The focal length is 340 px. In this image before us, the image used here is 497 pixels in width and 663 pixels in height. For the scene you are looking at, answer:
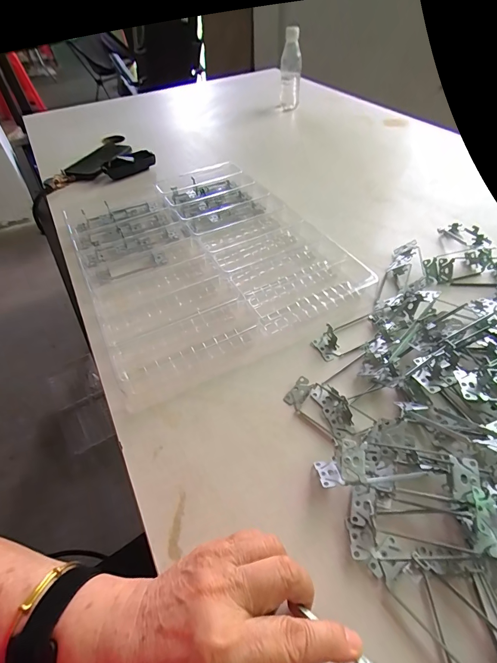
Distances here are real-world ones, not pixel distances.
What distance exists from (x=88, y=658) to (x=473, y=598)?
0.26 metres

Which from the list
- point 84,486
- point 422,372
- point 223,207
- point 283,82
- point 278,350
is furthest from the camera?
point 84,486

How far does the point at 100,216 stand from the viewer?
0.58m

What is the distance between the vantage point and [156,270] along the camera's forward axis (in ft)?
1.65

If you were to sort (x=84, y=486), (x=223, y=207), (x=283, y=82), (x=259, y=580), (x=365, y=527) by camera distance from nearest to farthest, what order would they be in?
(x=259, y=580) → (x=365, y=527) → (x=223, y=207) → (x=283, y=82) → (x=84, y=486)

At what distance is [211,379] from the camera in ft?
1.24

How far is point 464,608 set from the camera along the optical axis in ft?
0.78

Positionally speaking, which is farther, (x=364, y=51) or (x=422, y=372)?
(x=364, y=51)

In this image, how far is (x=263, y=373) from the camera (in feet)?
1.25

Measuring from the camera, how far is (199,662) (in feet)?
0.59

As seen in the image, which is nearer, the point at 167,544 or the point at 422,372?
the point at 167,544

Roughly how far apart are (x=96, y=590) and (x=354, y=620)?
18.4 centimetres

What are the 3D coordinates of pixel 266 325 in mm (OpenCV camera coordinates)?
(22, -7, 421)

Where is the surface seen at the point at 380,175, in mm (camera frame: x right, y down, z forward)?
(265, -313, 675)

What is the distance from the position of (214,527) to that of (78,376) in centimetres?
106.3

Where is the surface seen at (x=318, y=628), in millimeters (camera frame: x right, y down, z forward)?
(42, 180, 204)

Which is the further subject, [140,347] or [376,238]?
[376,238]

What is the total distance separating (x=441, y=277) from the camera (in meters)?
0.46

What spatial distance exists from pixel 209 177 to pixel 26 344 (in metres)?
1.14

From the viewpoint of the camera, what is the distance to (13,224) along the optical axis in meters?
1.88

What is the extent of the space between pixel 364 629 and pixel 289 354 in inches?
9.65

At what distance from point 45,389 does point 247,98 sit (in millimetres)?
1134

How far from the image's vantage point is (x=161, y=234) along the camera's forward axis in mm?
564
